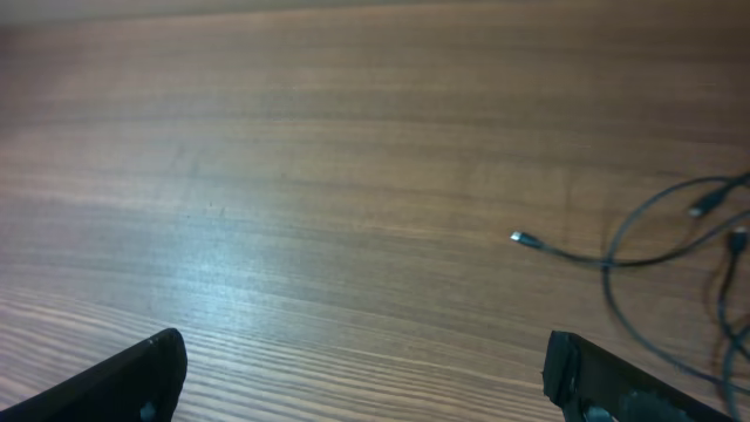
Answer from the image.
how far forward must the claw go to be level with the small plug at (x=519, y=236)
Tell me briefly.
Estimated 256 mm.

Relative to the gripper, how far over to the left or right is the small plug at (x=519, y=236)? Tell me briefly.
Probably 143 mm right.

